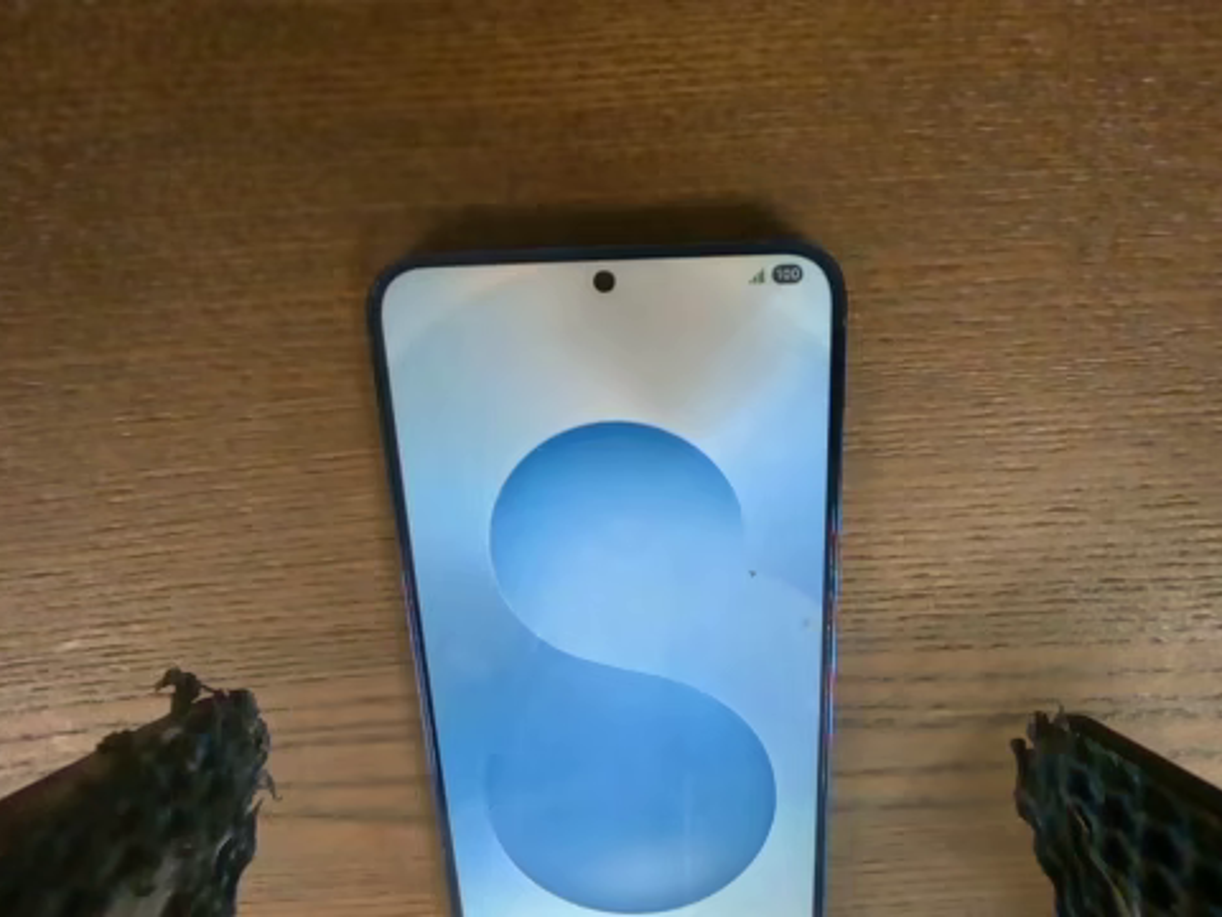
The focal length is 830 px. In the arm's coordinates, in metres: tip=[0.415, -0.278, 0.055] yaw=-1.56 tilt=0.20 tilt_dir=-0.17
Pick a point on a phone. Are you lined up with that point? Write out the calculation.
Phone: at (612, 380)
Where the gripper would land: (645, 576)
Error right in the picture ≈ -0.006 m
Error up in the picture ≈ 0.035 m
Picture right, in the arm's axes = (cos(yaw), sin(yaw)) = (cos(-1.56), sin(-1.56)) = (0.011, -1.000)
Picture up, in the arm's axes = (-sin(yaw), cos(yaw)) = (1.000, 0.011)
Move = error right · picture right + error up · picture up = -0.006 · (0.011, -1.000) + 0.035 · (1.000, 0.011) = (0.035, 0.006) m
New position = tip + move = (0.415, -0.278) + (0.035, 0.006) = (0.450, -0.272) m
Distance to move = √(0.035² + 0.006²) = 0.036 m
Lined up (within 0.02 m)? 0.036 ≥ 0.02, so no
